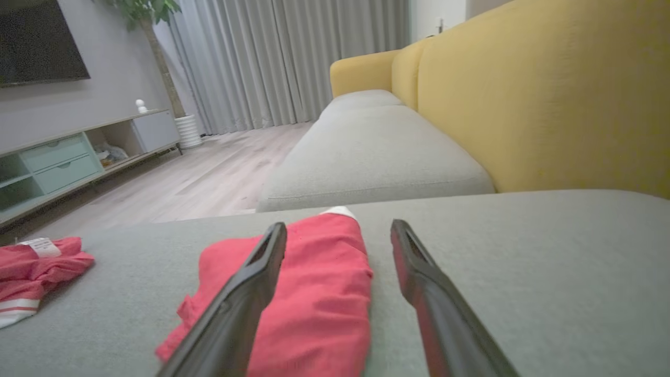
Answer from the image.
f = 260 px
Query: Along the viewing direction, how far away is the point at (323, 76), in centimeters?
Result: Roughly 333.5 cm.
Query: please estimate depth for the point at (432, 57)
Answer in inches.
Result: Roughly 43.5 in.
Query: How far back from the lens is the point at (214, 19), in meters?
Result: Roughly 3.101 m.
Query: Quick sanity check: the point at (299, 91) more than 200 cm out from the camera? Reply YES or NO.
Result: YES.
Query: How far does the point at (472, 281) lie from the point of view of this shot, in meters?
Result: Roughly 0.239 m.
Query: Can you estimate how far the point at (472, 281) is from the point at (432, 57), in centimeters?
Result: Roughly 116.8 cm.
